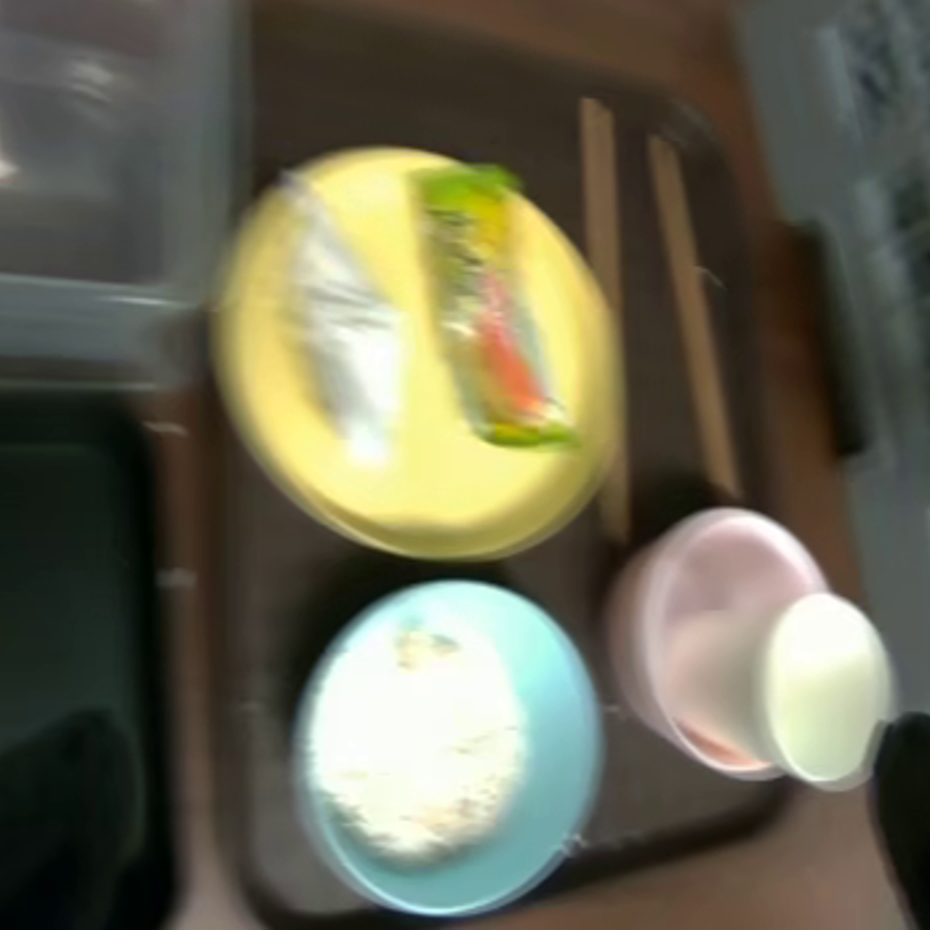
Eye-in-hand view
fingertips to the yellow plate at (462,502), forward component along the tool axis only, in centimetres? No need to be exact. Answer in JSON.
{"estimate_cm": 27}

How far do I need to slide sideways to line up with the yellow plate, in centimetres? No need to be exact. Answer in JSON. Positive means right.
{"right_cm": -2}

